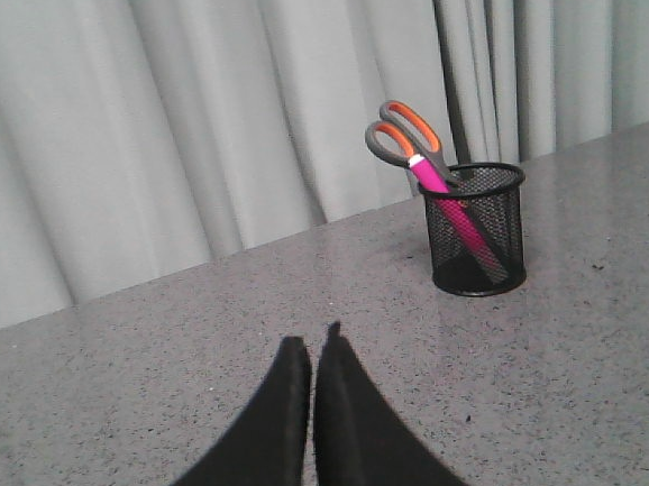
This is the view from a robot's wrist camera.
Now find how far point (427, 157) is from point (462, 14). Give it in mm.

Close to 346 millimeters.

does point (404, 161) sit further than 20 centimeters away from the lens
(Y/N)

Y

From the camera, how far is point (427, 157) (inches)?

The depth is 18.6 inches.

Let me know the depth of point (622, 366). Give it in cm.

The camera is 37.2 centimeters from point (622, 366).

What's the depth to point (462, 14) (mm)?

Looks like 718 millimeters.

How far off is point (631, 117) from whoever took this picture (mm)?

I'd say 903 millimeters.

